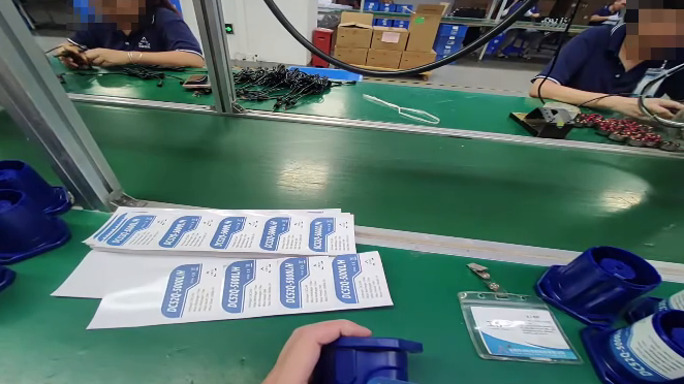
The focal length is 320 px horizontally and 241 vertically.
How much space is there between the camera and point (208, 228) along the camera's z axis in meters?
0.411

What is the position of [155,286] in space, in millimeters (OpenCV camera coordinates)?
(-199, 132, 346)

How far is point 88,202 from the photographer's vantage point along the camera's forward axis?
0.436 metres

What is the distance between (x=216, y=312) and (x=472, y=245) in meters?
0.330

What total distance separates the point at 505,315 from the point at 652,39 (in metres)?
1.205

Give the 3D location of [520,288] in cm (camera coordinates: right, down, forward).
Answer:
(20.4, 14.7, 38.8)

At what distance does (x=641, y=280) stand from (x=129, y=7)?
1.455 m

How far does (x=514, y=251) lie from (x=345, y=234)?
9.09 inches

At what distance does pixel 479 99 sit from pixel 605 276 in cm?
87.8

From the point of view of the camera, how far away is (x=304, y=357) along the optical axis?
226 millimetres

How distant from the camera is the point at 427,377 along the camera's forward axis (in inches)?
11.76

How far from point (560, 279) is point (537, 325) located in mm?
75

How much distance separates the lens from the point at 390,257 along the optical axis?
0.410 m

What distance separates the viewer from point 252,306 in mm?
338

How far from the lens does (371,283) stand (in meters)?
0.364

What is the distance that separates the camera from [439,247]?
43.8 cm

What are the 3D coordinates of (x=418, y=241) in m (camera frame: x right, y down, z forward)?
(0.102, 0.086, 0.444)

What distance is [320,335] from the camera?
0.236 metres
